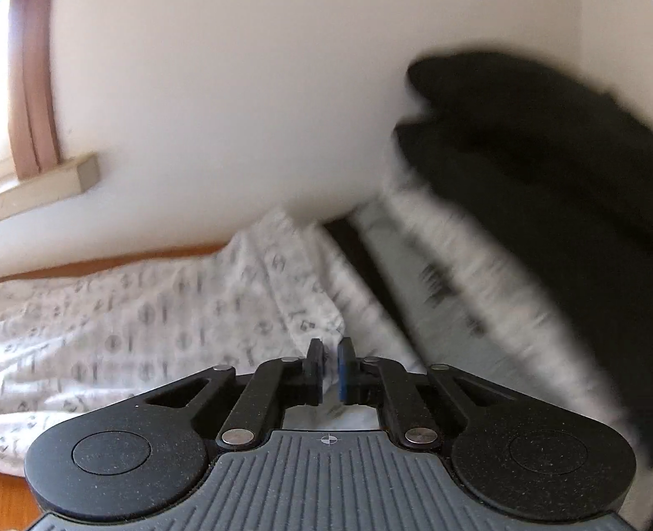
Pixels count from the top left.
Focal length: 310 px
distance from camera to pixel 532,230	0.13 meters
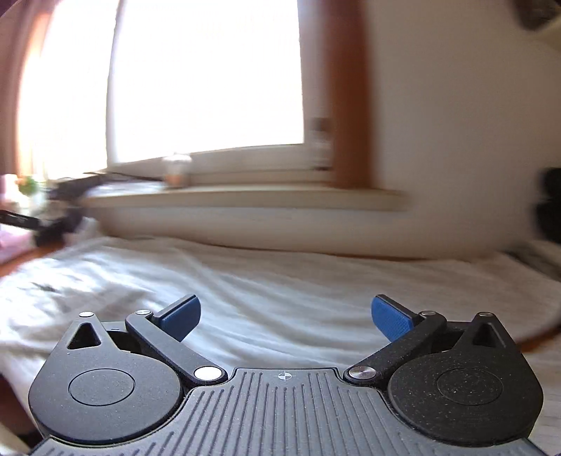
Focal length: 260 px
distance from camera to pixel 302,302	0.28 meters
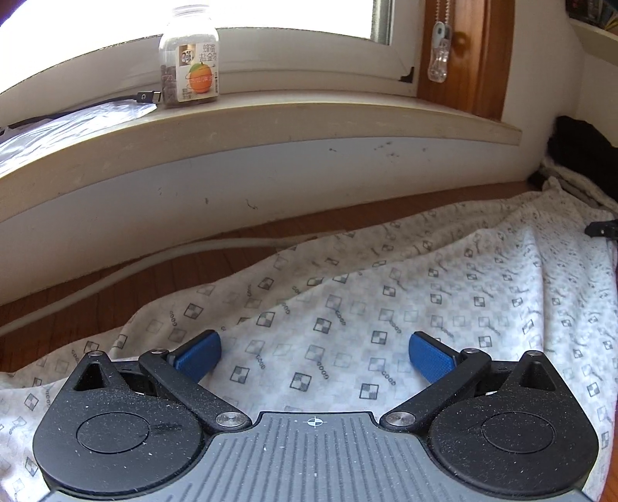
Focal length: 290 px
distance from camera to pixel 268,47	0.25 meters
